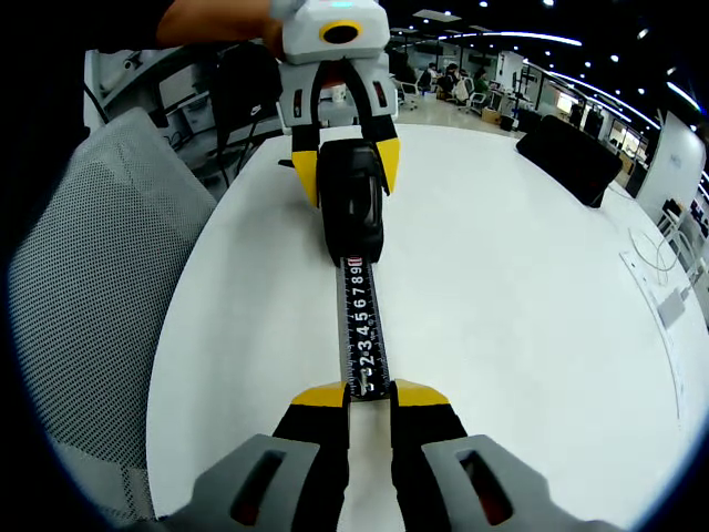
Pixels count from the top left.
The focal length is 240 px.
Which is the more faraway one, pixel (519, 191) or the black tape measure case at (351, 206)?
pixel (519, 191)
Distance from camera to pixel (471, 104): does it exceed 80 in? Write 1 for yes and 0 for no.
1
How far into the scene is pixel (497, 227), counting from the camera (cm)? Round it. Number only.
22
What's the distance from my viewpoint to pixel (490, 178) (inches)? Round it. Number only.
11
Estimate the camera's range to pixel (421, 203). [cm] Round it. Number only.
24
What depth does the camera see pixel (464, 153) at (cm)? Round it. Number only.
35
